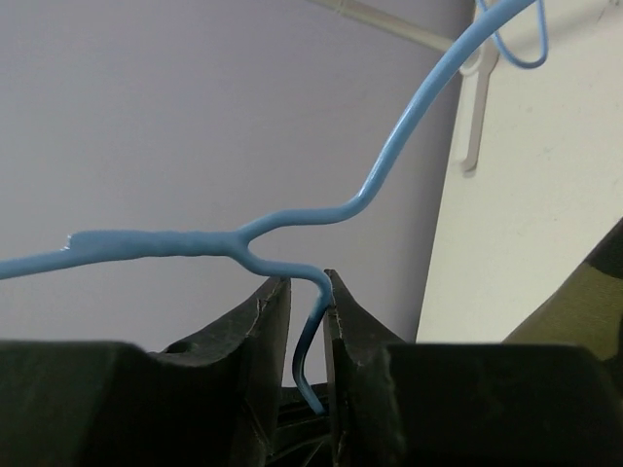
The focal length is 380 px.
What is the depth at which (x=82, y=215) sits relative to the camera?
52.9 centimetres

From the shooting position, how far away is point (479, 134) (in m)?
0.592

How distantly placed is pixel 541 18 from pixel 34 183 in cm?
70.9

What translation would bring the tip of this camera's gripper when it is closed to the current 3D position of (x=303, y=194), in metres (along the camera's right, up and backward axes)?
(-0.021, 0.080, -0.480)

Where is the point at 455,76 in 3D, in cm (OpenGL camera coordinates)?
(24.7, 28.2, -69.0)

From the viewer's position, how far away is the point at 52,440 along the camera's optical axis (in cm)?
2.9

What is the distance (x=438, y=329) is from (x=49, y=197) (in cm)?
61.0

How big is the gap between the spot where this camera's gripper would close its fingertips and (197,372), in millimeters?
108

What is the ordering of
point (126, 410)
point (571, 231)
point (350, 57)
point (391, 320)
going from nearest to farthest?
point (126, 410), point (571, 231), point (350, 57), point (391, 320)

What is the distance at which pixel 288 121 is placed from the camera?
2.004ft

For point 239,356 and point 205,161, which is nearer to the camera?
point 239,356

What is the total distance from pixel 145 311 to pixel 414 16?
2.172ft

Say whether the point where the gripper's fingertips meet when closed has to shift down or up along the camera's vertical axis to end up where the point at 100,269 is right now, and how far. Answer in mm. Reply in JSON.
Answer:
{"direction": "down", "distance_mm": 37}

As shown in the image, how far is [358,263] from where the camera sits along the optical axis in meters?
0.672

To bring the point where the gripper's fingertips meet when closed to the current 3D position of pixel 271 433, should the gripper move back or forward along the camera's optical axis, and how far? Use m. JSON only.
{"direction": "back", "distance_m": 0.055}

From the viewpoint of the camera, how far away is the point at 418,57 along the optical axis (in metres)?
0.671

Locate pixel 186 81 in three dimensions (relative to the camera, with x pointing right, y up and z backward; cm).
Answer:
(-19.6, 22.1, -55.8)

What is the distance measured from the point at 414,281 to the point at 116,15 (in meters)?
0.631

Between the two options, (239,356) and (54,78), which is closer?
(239,356)

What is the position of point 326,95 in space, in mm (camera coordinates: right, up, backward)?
(12, 223, -627)

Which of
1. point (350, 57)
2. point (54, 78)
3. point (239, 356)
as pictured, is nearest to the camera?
point (239, 356)

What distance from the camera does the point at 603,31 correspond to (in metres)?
0.431

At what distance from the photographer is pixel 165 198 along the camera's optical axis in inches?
22.15

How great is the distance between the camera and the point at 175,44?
549mm

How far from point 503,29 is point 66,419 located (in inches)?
27.79

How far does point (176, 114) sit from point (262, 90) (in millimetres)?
135
